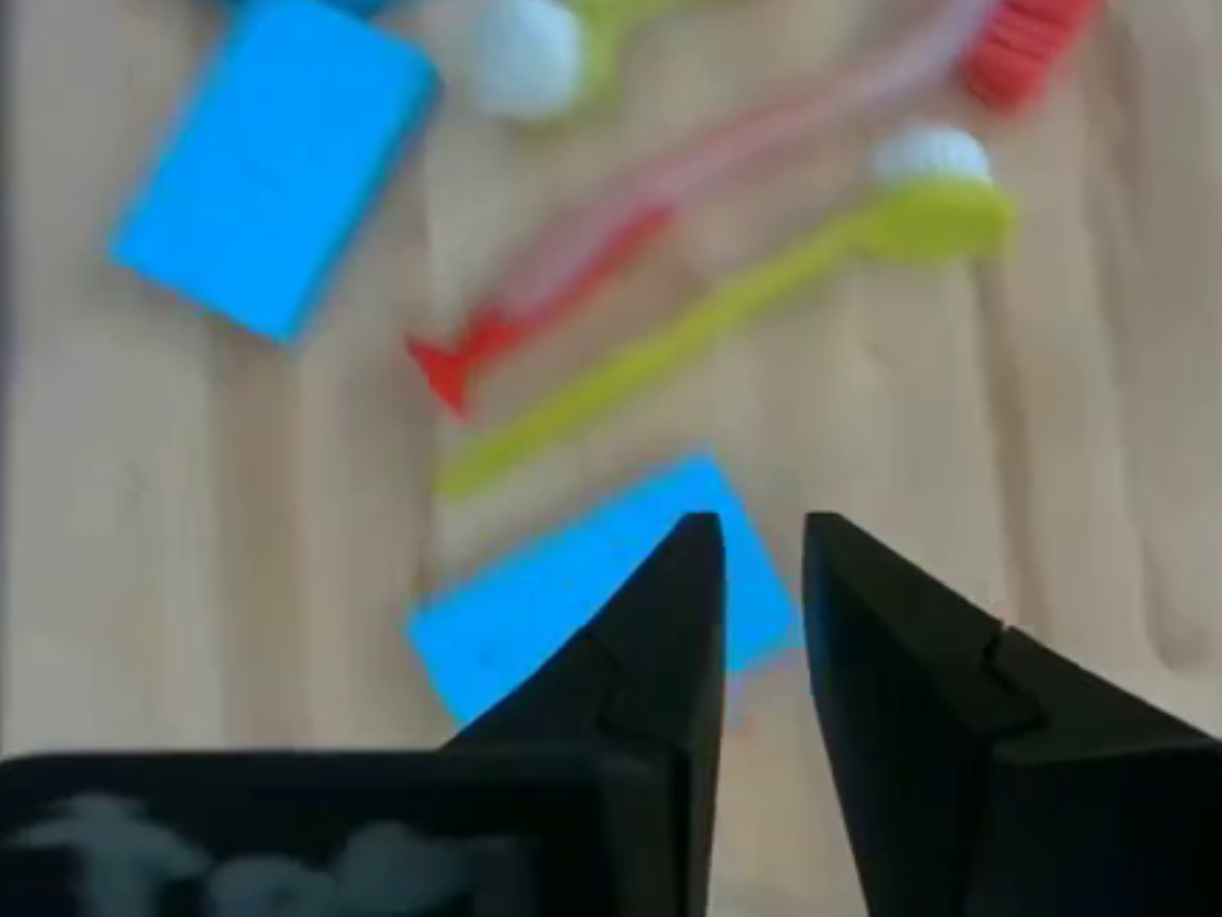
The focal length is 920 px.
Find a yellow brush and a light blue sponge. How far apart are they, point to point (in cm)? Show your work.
Yellow brush: pixel (937, 217), depth ≈ 27.4 cm
Light blue sponge: pixel (315, 99), depth ≈ 28.9 cm
Gap across the image ≈ 19.8 cm
Depth gap = 28.9 − 27.4 = 1.5 cm
Straight-line distance = √(gap across the image² + depth gap²) = √(19.8² + 1.5²) = 19.9 cm
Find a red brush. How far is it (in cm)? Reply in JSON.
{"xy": [1013, 15], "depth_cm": 28.3}
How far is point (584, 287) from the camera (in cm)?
28.8
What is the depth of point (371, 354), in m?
0.295
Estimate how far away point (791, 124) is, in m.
0.296
